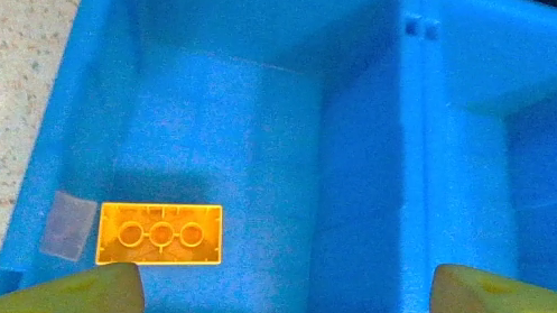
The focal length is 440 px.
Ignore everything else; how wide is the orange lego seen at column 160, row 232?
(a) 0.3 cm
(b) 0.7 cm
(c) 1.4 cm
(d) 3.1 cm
(d) 3.1 cm

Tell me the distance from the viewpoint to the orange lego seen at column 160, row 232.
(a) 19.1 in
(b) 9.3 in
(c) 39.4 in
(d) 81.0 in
(b) 9.3 in

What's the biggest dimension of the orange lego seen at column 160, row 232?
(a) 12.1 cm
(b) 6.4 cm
(b) 6.4 cm

